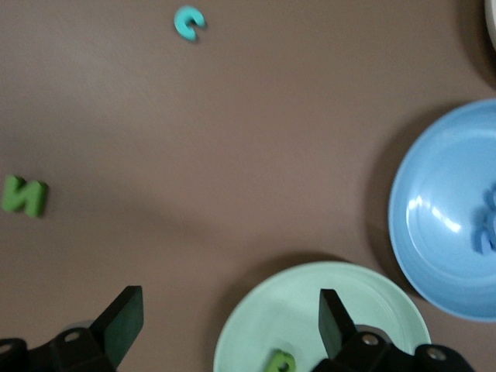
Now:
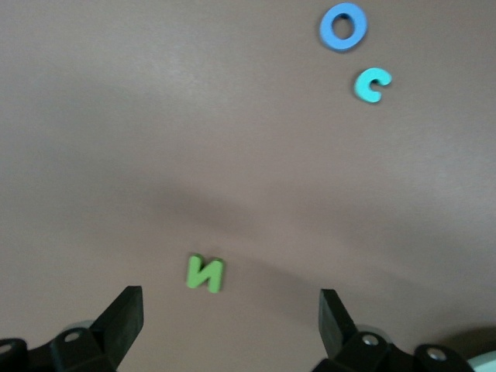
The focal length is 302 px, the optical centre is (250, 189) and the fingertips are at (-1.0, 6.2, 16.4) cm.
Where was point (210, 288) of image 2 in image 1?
[27, 212]
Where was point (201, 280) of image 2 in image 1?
[18, 203]
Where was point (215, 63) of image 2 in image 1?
out of view
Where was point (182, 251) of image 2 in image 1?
[1, 173]
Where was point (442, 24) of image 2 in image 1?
out of view
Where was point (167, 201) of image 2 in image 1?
out of view
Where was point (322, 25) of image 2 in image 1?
out of view
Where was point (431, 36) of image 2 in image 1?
out of view
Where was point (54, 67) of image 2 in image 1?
out of view
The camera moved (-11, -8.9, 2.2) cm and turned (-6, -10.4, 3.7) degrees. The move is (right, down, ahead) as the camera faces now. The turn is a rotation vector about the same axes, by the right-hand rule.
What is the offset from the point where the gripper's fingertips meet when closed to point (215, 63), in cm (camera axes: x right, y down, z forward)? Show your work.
Match in image 1: out of view, so can't triangulate
Depth by eye ≈ 24.7 cm
Right of the camera = (x - centre x) · depth / focal length = (215 - 250) · 24.7 / 302 = -2.9 cm
Down from the camera = (y - centre y) · depth / focal length = (63 - 189) · 24.7 / 302 = -10.3 cm
Offset = (right, down, depth) - fingertips = (-2.9, -10.3, 24.7) - (-1.0, 6.2, 16.4) = (-1.9, -16.5, 8.3) cm
Is that point where the fingertips would close? no
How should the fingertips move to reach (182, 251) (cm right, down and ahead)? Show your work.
Match in image 1: (1, 173)
Lens distortion: small
Corrected for the turn = (1, 173) rotated by (6, 10.4, -3.7) degrees = (79, 157)
Shift in x = 79 - 182 = -103 px
Pixels from centre = 79 - 250 = -171 px
Depth = (focal length · move right - pixels from centre · move ahead) / shift = (302 · (-11) - (-171) · 2.2) / (-103) = (-3322 - (-376.2)) / (-103) = -2945.8 / (-103) = 28.6 cm
Right of the camera = (x - centre x) · depth / focal length = (182 - 250) · 28.6 / 302 = -6.4 cm
Down from the camera = (y - centre y) · depth / focal length = (251 - 189) · 28.6 / 302 = 5.9 cm
Offset = (right, down, depth) - fingertips = (-6.4, 5.9, 28.6) - (-1.0, 6.2, 16.4) = (-5.4, -0.3, 12.2) cm
Is that point where the fingertips would close? no
